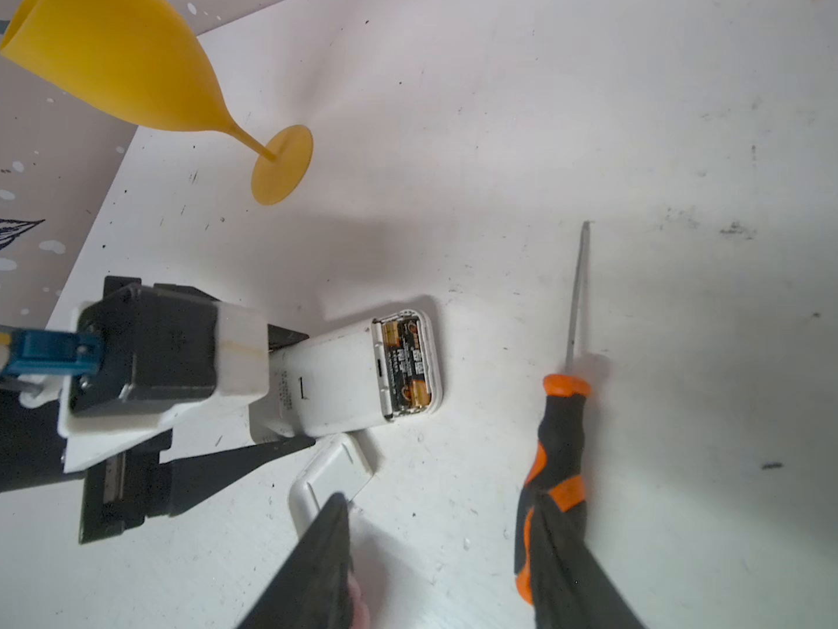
| forward distance from the gripper tips along the tool axis to the slim-shafted screwdriver at pixel (560, 427) | 57 mm. |
| the slim-shafted screwdriver at pixel (560, 427) left-right relation to gripper | Right. |
